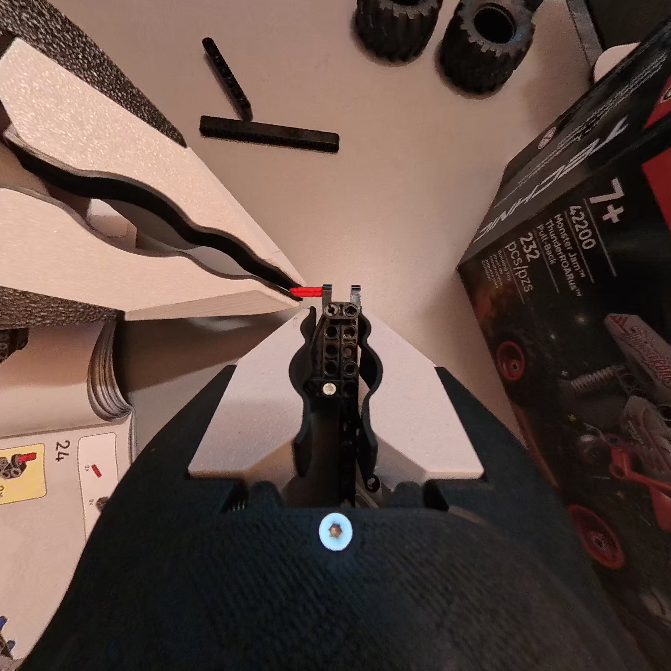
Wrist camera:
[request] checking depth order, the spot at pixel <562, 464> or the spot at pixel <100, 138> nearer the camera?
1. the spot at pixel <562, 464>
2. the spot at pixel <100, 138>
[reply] 2. the spot at pixel <100, 138>
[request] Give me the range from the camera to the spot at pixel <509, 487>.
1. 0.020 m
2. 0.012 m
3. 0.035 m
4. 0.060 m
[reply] 4. 0.060 m
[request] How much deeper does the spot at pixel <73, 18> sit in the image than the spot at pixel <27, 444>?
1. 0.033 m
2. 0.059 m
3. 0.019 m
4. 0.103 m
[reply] 1. 0.033 m
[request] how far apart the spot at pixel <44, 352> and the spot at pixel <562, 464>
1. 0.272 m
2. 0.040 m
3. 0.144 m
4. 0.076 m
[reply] 1. 0.272 m
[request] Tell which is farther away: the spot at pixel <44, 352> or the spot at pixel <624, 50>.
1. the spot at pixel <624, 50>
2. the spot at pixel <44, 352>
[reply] 1. the spot at pixel <624, 50>
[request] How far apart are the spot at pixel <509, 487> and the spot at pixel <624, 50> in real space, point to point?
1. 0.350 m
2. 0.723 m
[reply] 1. 0.350 m
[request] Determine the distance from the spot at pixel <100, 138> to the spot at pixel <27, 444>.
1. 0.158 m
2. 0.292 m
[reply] 1. 0.158 m
